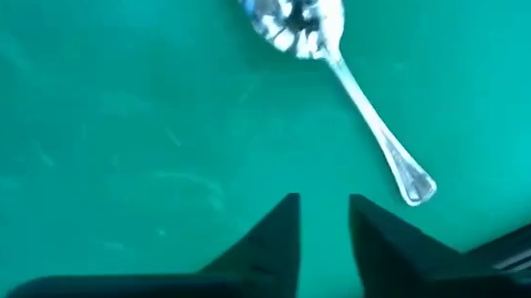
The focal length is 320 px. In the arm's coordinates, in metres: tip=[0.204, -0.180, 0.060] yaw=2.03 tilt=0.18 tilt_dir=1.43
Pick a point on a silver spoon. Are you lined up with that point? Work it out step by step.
Silver spoon: at (294, 10)
Where the gripper would land: (303, 131)
Gap right in the image ≈ -0.004 m
Gap up in the image ≈ 0.061 m
Image right, in the arm's axes = (cos(yaw), sin(yaw)) = (cos(2.03), sin(2.03)) = (-0.443, 0.896)
Image up, in the arm's axes = (-sin(yaw), cos(yaw)) = (-0.896, -0.443)
Move = gap right · image right + gap up · image up = -0.004 · (-0.443, 0.896) + 0.061 · (-0.896, -0.443) = (-0.053, -0.031) m
Target = tip + move = (0.204, -0.180) + (-0.053, -0.031) = (0.151, -0.211) m
Distance to move = √((-0.053)² + (-0.031)²) = 0.061 m
Lined up (within 0.02 m)? 0.061 ≥ 0.02, so no
